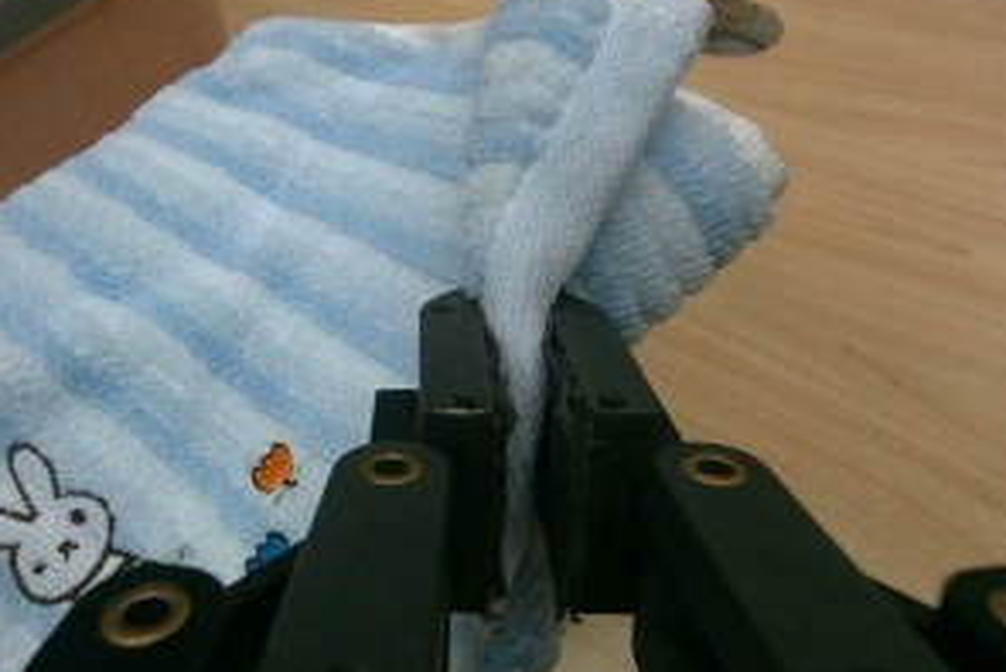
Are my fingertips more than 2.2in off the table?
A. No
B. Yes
B. Yes
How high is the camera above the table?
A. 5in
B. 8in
B. 8in
